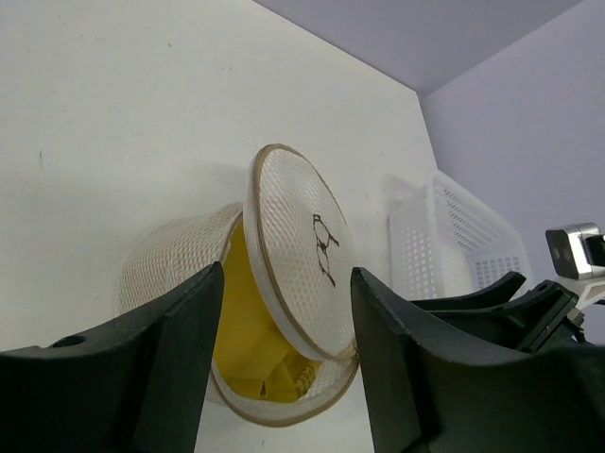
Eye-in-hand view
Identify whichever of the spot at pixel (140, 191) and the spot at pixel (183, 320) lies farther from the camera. spot at pixel (140, 191)
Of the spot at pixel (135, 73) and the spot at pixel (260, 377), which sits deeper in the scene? spot at pixel (135, 73)
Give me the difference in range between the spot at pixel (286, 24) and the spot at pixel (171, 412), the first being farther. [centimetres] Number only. 51
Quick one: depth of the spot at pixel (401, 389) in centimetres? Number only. 8
